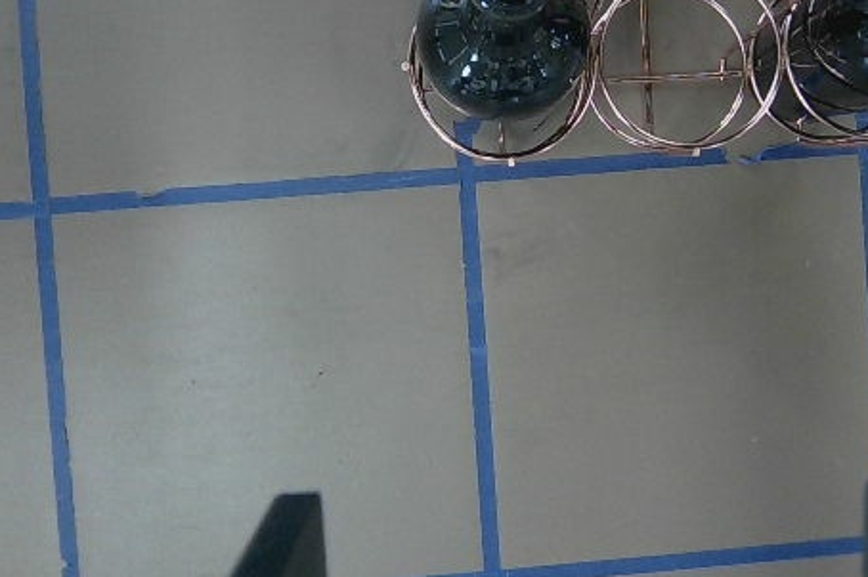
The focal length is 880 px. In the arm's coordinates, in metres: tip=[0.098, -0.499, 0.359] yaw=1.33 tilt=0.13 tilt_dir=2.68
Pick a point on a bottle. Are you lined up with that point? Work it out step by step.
Bottle: pixel (503, 21)
Where the gripper would land: (529, 301)
Gap right in the image ≈ -0.013 m
Gap up in the image ≈ 0.112 m
Image right, in the arm's axes = (cos(yaw), sin(yaw)) = (cos(1.33), sin(1.33)) = (0.238, 0.971)
Image up, in the arm's axes = (-sin(yaw), cos(yaw)) = (-0.971, 0.238)
Move = gap right · image right + gap up · image up = -0.013 · (0.238, 0.971) + 0.112 · (-0.971, 0.238) = (-0.112, 0.014) m
Target = tip + move = (0.098, -0.499) + (-0.112, 0.014) = (-0.014, -0.485) m
Length of the move = √((-0.112)² + 0.014²) = 0.113 m
Lined up (within 0.02 m)? 0.113 ≥ 0.02, so no
